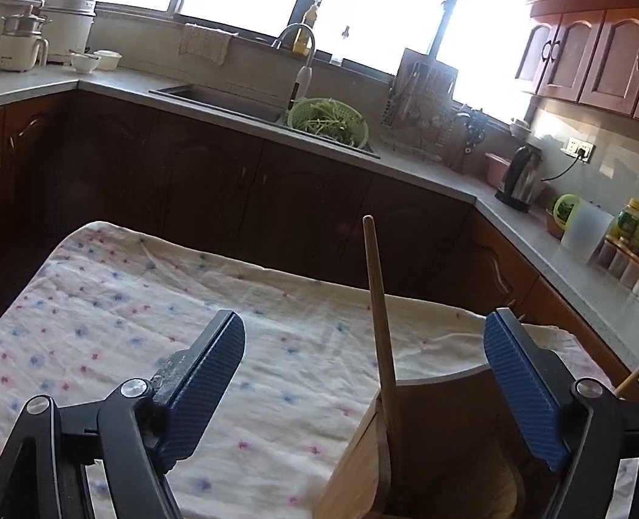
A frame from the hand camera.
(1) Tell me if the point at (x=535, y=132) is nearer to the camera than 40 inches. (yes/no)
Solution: no
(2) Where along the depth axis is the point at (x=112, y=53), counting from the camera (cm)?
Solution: around 120 centimetres
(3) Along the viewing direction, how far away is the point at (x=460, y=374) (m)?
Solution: around 0.18 metres
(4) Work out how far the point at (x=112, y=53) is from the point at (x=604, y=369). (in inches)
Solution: around 74 inches
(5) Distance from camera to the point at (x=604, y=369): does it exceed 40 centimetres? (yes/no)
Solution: yes
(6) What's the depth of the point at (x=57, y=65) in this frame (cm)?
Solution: around 105 centimetres
